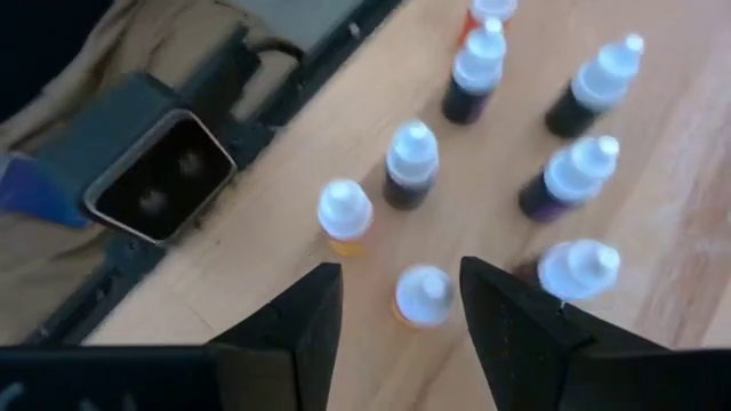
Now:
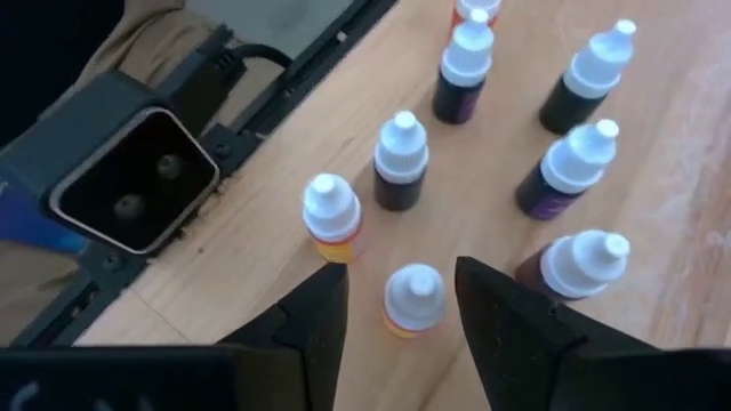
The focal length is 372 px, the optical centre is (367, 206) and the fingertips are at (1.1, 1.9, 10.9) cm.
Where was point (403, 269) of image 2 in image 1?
[410, 266]
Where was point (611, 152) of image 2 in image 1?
[611, 167]
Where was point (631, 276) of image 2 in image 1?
[620, 282]
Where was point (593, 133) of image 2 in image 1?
[595, 148]
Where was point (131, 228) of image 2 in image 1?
[154, 221]
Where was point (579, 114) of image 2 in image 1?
[584, 122]
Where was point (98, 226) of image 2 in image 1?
[123, 219]
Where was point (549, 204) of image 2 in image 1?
[550, 210]
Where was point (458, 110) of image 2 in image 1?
[467, 113]
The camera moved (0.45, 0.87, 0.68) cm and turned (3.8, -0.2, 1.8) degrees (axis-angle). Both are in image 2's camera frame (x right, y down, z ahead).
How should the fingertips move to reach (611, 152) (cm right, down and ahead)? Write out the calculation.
Match in image 1: (611, 167)
Lens distortion: small
Without the rotation = (611, 167) rotated by (-3.8, 0.2, -1.8) degrees = (611, 184)
Shift in y = 184 - 152 = 32 px
Pixels from centre = 184 - 206 = -22 px
Depth = (focal length · move down - pixels from centre · move ahead) / shift = (372 · 0.87 - (-22) · 0.68) / 32 = (323.64 - (-14.96)) / 32 = 338.6 / 32 = 10.6 cm
Right of the camera = (x - centre x) · depth / focal length = (611 - 367) · 10.6 / 372 = 7.0 cm
Down from the camera = (y - centre y) · depth / focal length = (152 - 206) · 10.6 / 372 = -1.5 cm
From the fingertips = (right, down, depth) - fingertips = (7.0, -1.5, 10.6) - (1.1, 1.9, 10.9) = (5.9, -3.4, -0.3) cm
Between the fingers? no
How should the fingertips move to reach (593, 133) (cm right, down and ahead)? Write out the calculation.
Match in image 1: (595, 148)
Lens distortion: small
Without the rotation = (595, 148) rotated by (-3.8, 0.2, -1.8) degrees = (593, 166)
Shift in y = 166 - 133 = 33 px
Pixels from centre = 166 - 206 = -40 px
Depth = (focal length · move down - pixels from centre · move ahead) / shift = (372 · 0.87 - (-40) · 0.68) / 33 = (323.64 - (-27.2)) / 33 = 350.84 / 33 = 10.6 cm
Right of the camera = (x - centre x) · depth / focal length = (593 - 367) · 10.6 / 372 = 6.4 cm
Down from the camera = (y - centre y) · depth / focal length = (133 - 206) · 10.6 / 372 = -2.1 cm
From the fingertips = (right, down, depth) - fingertips = (6.4, -2.1, 10.6) - (1.1, 1.9, 10.9) = (5.3, -4.0, -0.3) cm
Between the fingers? no
